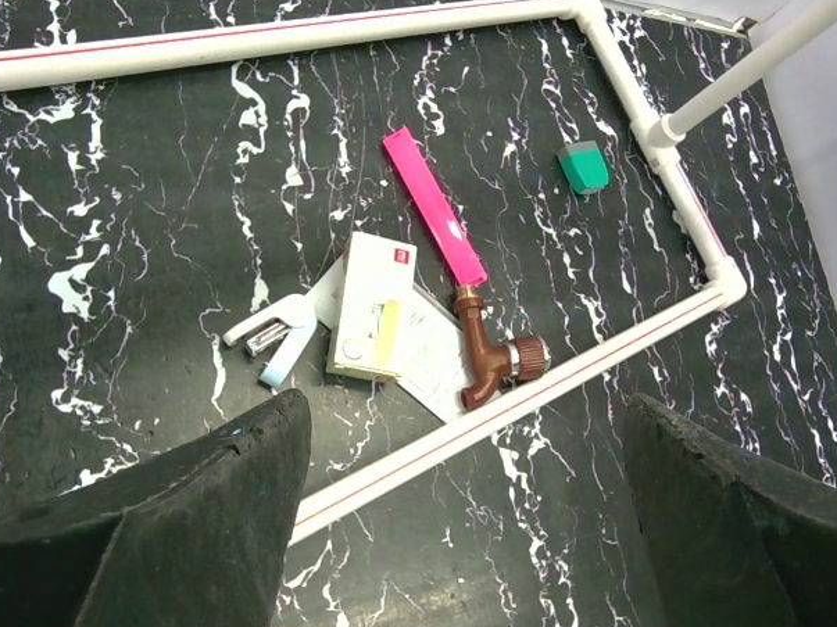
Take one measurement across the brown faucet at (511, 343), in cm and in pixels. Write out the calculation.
Actual size ≈ 6.9 cm
Opposite edges: (465, 348), (543, 340)
Apparent size = √((543 - 465)² + (348 - 340)²) = 78 px
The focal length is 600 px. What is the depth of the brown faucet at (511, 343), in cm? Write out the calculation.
Depth = focal length · actual size / apparent size = 600 · 6.9 / 78 = 53.1 cm
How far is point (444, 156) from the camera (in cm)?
57.9
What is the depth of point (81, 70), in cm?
44.5
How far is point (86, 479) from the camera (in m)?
0.389
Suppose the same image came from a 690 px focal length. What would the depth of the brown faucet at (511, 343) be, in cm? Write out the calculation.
Depth = focal length · actual size / apparent size = 690 · 6.9 / 78 = 61.0 cm
